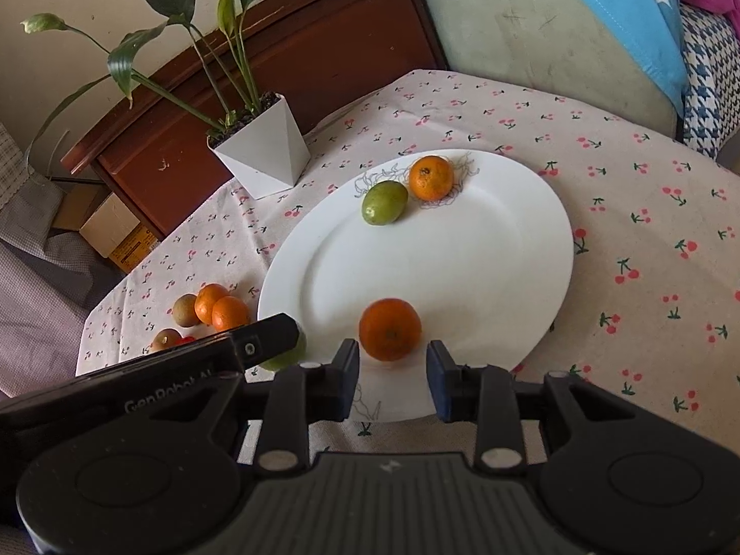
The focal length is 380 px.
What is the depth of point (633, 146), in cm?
22.3
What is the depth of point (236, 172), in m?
0.359
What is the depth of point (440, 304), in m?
0.210
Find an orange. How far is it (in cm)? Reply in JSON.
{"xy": [390, 330], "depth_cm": 17.3}
